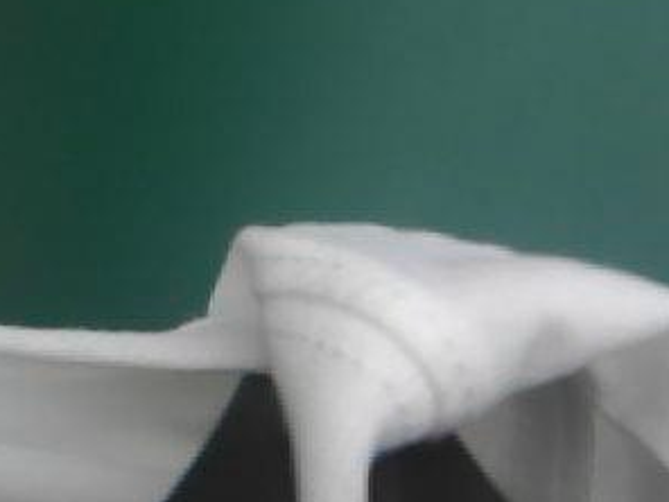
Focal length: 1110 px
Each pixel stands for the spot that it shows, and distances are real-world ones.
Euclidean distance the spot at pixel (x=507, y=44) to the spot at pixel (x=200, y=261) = 187 mm
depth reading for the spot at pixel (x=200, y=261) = 521 mm
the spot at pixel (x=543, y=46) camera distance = 552 mm
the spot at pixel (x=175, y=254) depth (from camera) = 522 mm
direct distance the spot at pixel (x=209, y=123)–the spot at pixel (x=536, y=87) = 162 mm
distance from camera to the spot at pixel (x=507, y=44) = 553 mm
